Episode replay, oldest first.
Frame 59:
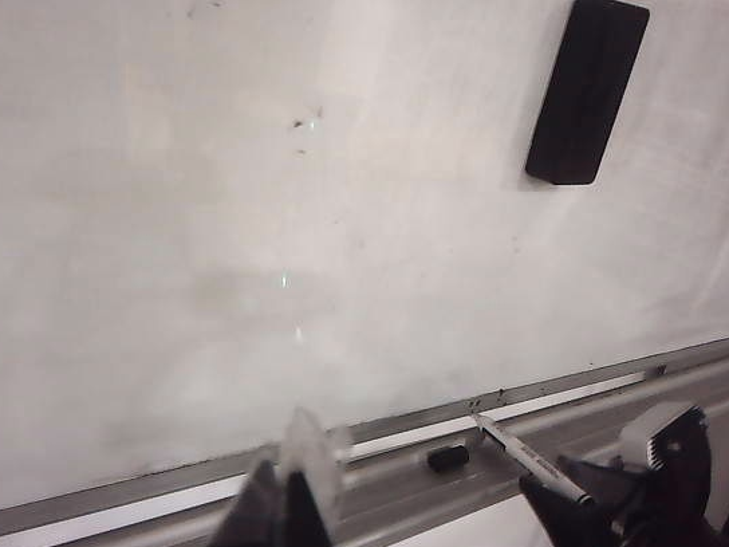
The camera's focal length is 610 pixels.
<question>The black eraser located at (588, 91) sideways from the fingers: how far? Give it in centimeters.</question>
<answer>Just about 17.6 cm to the right.</answer>
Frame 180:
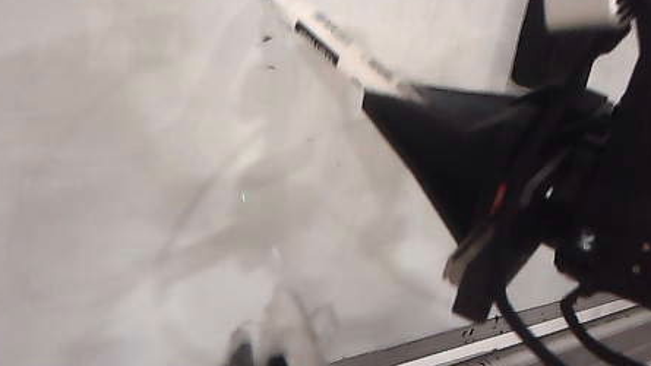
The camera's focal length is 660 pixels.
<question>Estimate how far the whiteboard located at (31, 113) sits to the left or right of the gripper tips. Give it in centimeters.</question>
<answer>11.6 cm to the left, more or less.</answer>
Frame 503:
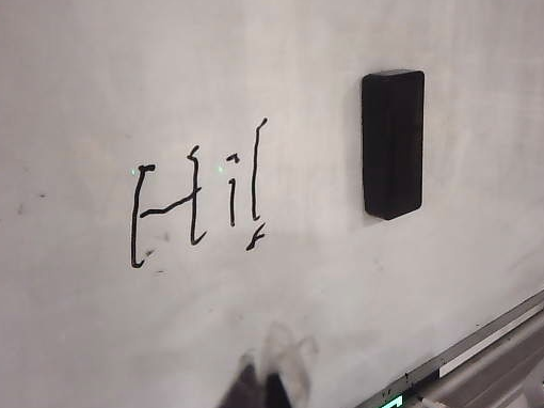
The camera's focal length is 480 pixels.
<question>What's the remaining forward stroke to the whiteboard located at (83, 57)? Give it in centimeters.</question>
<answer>Around 20.3 cm to go.</answer>
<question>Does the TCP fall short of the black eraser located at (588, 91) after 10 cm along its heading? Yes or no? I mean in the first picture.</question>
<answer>Yes</answer>
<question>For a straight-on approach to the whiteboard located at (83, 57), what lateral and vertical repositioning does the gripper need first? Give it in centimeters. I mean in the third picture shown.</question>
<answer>It needs 11.4 cm to the left and 1.1 cm up.</answer>
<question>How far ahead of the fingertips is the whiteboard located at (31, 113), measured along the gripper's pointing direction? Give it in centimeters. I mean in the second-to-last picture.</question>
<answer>Around 18.1 cm forward.</answer>
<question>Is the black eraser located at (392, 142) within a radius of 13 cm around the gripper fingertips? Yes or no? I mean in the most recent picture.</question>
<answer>No</answer>
